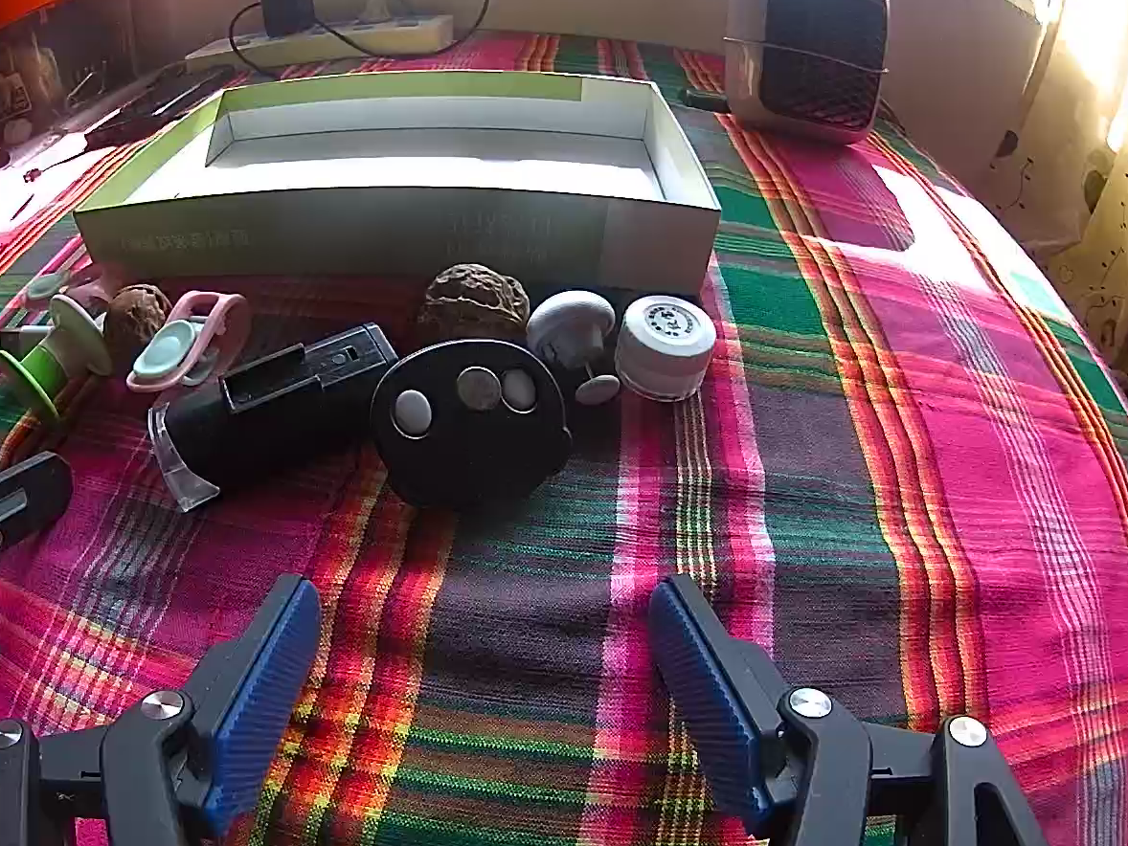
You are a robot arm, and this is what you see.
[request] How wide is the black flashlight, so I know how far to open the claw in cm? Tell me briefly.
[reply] Probably around 2.8cm.
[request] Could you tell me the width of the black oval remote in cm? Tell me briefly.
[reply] About 4.6cm, judging by the image.
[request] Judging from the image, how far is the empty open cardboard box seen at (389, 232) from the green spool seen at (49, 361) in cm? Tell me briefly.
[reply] Around 12.0cm.
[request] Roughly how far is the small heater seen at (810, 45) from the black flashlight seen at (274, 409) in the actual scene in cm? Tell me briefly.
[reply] I get 36.9cm.
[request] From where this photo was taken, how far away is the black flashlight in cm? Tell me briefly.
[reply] The camera is 13.5cm from the black flashlight.
